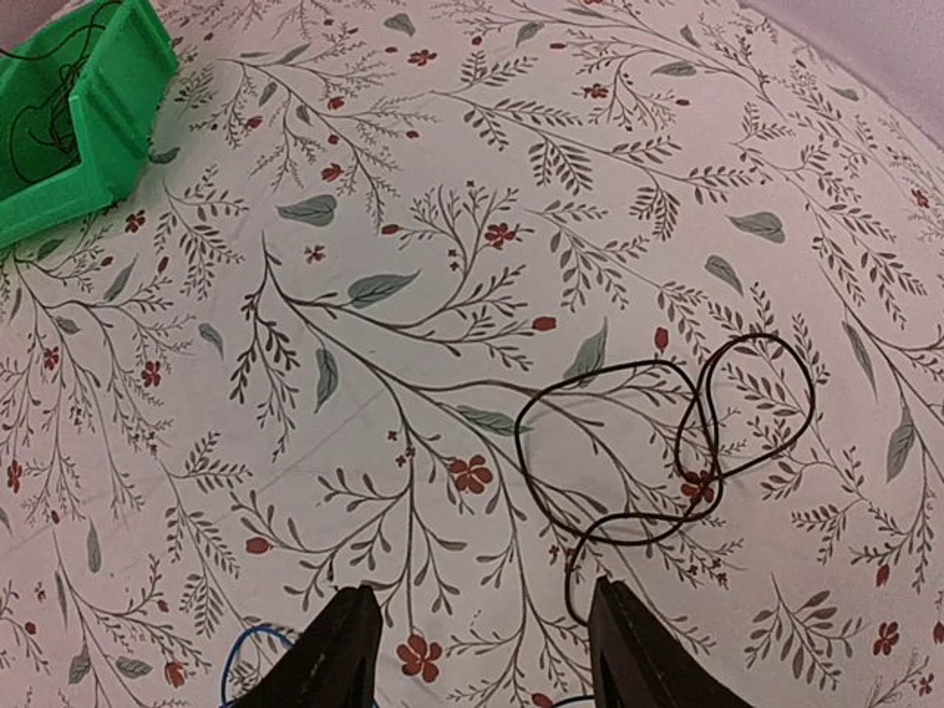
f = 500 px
**tool tip to the green plastic bin at pixel x=123, y=81, in tool frame
Use mm.**
218 to the left, 141 up, 216 forward

